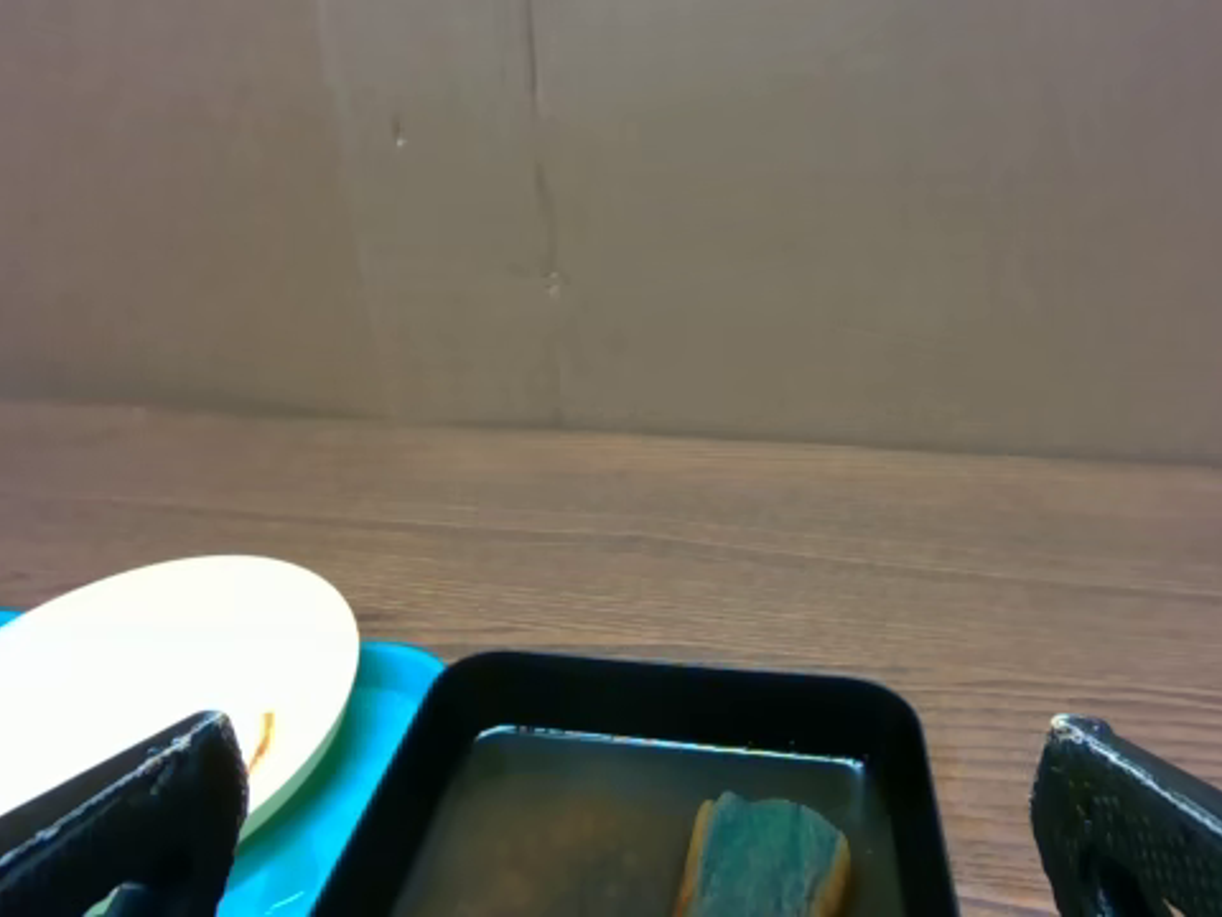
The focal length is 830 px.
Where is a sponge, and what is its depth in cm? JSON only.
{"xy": [770, 854], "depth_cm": 25.9}
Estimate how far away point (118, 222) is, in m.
0.661
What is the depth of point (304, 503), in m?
0.557
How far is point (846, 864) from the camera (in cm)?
26.1
